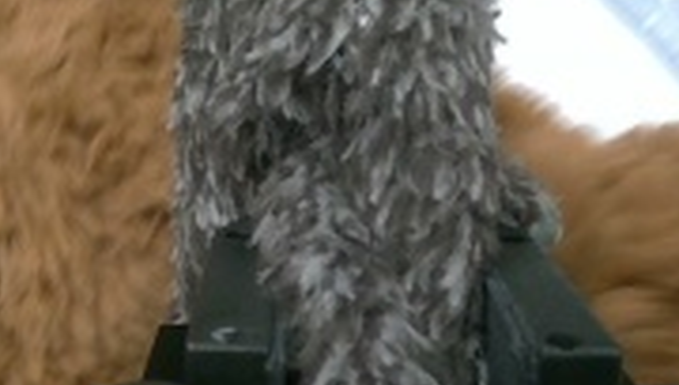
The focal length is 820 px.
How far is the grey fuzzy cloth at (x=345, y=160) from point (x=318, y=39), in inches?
~0.6in
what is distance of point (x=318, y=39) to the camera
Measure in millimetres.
The depth is 100mm.
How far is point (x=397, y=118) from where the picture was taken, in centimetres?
Estimated at 9.6cm.
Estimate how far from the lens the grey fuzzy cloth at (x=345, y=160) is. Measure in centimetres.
Roughly 9.6cm.
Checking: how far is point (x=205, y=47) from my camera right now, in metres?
0.108m from the camera.
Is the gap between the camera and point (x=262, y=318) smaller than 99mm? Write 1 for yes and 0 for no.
1
